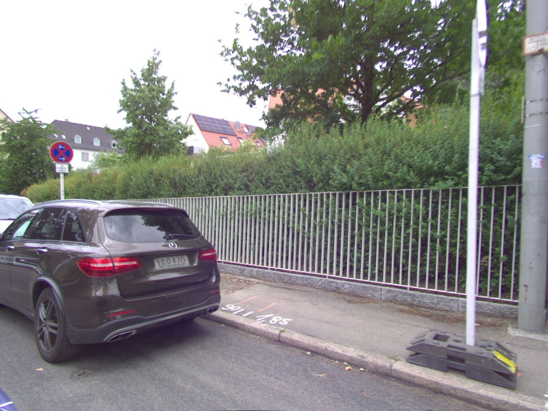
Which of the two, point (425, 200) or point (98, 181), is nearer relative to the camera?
point (425, 200)

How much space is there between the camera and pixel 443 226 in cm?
519

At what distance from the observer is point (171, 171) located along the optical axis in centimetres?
897

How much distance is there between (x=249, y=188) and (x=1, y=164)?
38021mm

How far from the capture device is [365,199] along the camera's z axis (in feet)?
19.0

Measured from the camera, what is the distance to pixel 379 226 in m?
5.64

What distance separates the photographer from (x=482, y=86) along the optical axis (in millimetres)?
3064

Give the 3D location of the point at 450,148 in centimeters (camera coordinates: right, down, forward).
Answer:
(244, -77, 493)

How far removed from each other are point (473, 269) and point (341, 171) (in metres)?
2.34

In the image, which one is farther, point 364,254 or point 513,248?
point 364,254

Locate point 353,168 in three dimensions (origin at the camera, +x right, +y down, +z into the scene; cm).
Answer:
(131, -60, 582)

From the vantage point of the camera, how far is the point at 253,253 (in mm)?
7317

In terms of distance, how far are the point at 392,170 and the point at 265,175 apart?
8.35ft

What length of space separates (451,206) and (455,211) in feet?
0.31

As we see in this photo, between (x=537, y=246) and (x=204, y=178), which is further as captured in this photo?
(x=204, y=178)

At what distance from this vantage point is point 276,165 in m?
6.95

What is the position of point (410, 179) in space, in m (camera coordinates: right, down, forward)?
(2.03, -0.38, 5.27)

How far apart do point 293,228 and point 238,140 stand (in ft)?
136

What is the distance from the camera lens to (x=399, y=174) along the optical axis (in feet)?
17.4

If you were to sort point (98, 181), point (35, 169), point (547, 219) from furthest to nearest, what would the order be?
point (35, 169)
point (98, 181)
point (547, 219)

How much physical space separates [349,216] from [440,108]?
210cm

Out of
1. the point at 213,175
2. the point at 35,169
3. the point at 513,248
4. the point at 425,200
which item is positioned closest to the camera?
the point at 513,248

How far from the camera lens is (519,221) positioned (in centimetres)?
457
